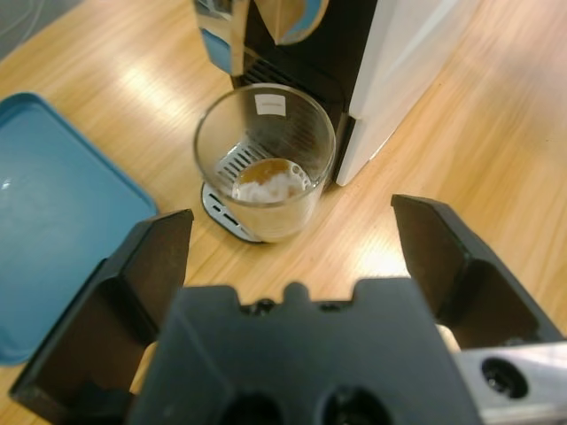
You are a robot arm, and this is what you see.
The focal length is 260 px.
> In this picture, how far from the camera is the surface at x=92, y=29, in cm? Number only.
30.5
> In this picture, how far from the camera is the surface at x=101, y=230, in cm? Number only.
22.7
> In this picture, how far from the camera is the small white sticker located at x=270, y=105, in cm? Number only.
15.1
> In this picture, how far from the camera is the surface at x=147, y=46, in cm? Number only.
29.7
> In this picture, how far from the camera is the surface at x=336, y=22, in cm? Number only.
9.6
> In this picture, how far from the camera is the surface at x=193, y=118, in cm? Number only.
26.7
